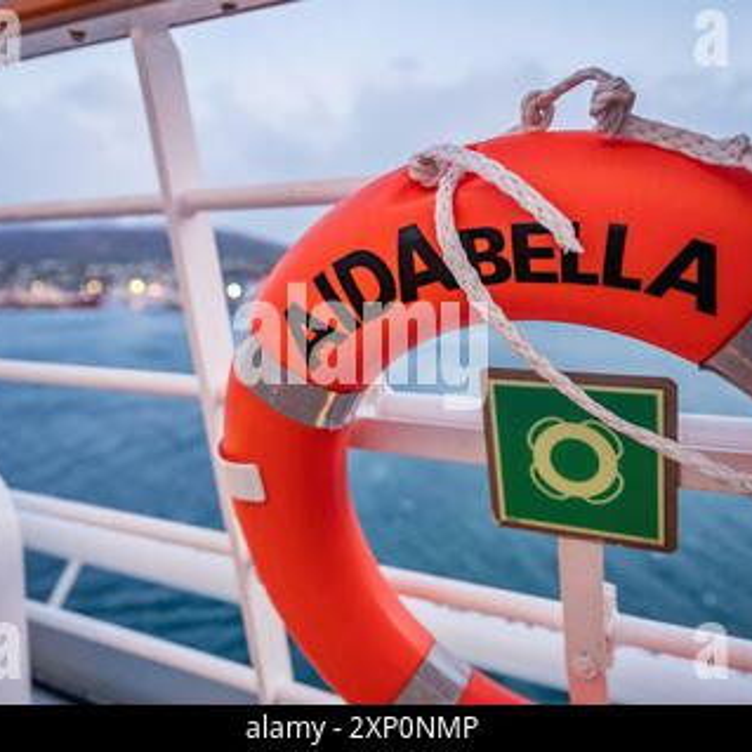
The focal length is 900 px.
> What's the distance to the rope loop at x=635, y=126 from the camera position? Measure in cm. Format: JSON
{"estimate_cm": 72.0}
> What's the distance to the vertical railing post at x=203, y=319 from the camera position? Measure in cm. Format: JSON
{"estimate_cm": 110.8}
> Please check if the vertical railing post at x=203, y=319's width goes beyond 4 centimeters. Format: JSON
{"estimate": true}
